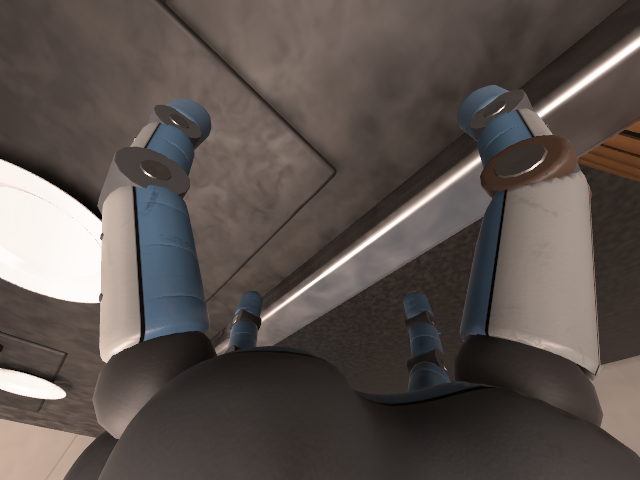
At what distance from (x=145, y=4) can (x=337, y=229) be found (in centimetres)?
33.0

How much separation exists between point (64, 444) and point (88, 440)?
0.163m

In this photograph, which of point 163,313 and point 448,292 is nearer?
point 163,313

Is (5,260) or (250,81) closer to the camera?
(250,81)

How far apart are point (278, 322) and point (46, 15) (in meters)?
0.483

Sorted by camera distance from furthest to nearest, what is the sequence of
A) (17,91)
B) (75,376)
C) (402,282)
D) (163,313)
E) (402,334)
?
(402,334) > (402,282) > (75,376) > (17,91) > (163,313)

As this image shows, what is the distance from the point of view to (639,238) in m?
1.455

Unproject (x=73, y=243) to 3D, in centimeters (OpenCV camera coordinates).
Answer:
(-43.1, 0.6, 39.4)

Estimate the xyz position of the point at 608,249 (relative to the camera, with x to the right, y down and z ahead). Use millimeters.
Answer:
(1942, 64, 1515)

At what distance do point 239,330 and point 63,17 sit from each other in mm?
352

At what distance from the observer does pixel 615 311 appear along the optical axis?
188.9 cm

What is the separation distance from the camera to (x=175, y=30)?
0.226m

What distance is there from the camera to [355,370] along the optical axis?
269.8 centimetres

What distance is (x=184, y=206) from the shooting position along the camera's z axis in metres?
0.077

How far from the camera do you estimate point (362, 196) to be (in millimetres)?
343

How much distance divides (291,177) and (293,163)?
2.0 cm

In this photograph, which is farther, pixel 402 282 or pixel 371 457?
pixel 402 282

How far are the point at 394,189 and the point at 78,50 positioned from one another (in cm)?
39.9

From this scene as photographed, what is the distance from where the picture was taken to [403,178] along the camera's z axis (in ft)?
1.062

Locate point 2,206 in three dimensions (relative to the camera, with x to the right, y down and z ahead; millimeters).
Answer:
(-498, -53, 353)

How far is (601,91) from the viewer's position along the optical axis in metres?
0.207

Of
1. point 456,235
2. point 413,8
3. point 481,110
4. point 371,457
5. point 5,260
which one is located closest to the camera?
point 371,457

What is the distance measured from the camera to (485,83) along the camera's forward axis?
0.255 m
